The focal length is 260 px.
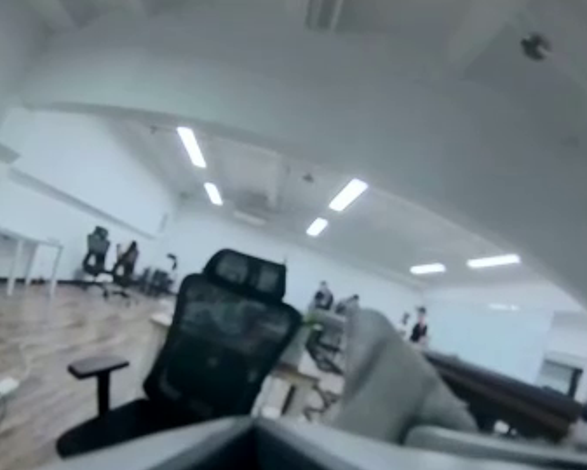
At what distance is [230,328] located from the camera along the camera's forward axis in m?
0.92

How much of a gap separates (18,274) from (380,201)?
237.78 inches

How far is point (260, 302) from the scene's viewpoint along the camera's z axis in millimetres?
974

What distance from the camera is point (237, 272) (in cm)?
102.8

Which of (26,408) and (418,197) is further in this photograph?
(418,197)

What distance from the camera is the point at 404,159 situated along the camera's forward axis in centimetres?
209.1

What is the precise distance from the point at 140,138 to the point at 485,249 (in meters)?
7.04

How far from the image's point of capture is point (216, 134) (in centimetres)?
213.4

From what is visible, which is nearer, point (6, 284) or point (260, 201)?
point (6, 284)

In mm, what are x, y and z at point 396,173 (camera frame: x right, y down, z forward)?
(807, -498, 2076)

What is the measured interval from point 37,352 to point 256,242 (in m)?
4.91

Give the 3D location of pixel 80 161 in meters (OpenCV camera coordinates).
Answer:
(-3.067, -1.261, 3.166)

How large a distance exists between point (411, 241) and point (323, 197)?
229.8 cm

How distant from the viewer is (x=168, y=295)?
5455mm

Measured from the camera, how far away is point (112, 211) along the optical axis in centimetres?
426.2

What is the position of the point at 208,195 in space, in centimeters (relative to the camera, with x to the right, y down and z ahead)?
(-199.6, -98.0, 607.4)

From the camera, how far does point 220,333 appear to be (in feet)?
2.97

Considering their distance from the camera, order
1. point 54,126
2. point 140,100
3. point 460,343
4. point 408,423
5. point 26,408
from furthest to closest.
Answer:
point 460,343, point 54,126, point 140,100, point 26,408, point 408,423

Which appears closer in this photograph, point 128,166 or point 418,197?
point 418,197

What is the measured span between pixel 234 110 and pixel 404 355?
7.251 feet

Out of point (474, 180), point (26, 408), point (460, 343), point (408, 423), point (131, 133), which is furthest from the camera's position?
point (460, 343)

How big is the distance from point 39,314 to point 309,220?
17.608 feet

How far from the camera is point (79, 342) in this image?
5.694 ft
